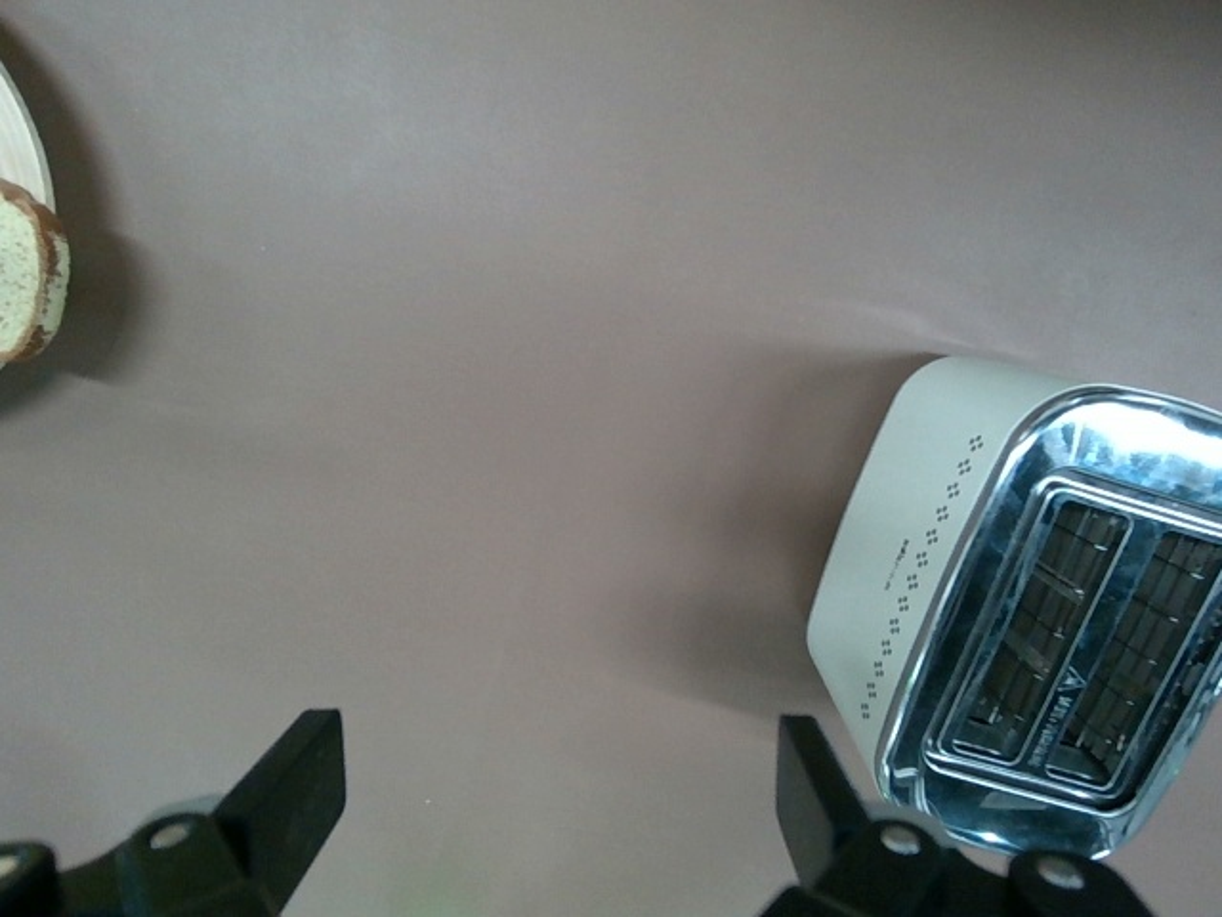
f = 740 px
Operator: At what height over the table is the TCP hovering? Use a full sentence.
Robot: The tool tip's height over the table is 366 millimetres.
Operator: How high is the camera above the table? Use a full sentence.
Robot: The camera is 512 millimetres above the table.
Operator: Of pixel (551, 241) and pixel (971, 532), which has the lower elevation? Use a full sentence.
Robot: Of pixel (551, 241) and pixel (971, 532), pixel (551, 241) is lower.
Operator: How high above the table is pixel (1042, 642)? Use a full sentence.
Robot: Pixel (1042, 642) is 168 millimetres above the table.
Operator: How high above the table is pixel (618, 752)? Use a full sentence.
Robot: Measured up from the table, pixel (618, 752) is at 0 millimetres.
